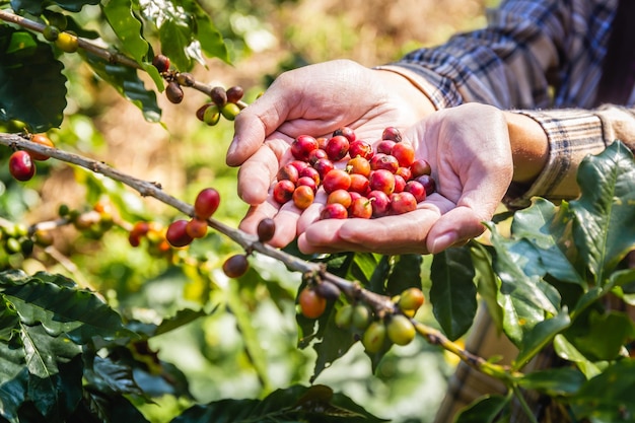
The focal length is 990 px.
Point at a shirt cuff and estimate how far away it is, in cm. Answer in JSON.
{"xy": [561, 154], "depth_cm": 73.3}
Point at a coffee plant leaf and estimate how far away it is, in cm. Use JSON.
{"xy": [520, 288], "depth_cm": 53.9}
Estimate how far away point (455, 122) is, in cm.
69.5
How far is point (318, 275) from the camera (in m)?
0.530
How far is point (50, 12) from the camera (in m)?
0.641
